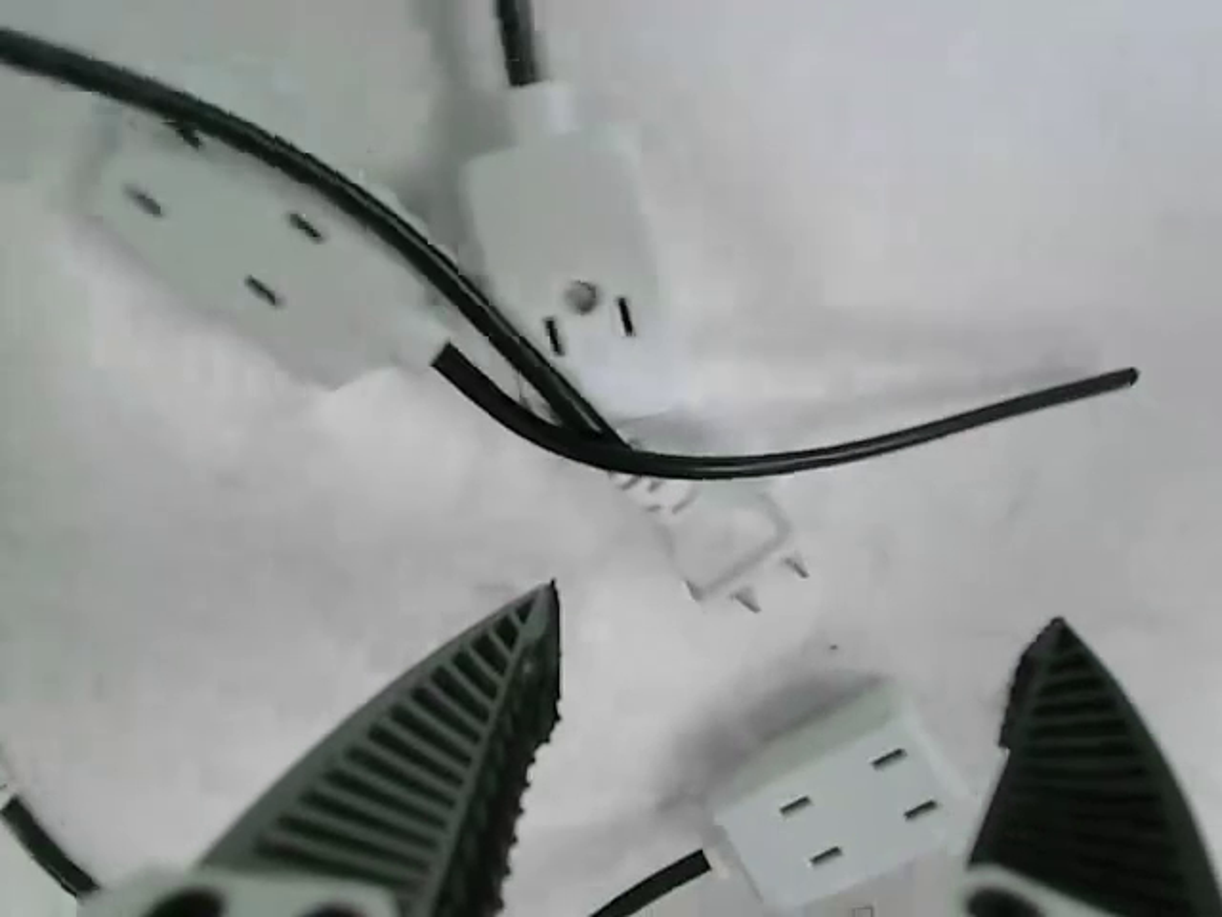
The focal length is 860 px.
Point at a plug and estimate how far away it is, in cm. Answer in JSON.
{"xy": [854, 793], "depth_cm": 19.8}
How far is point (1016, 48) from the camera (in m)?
0.147
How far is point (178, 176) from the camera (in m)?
0.144
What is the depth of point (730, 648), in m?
0.192
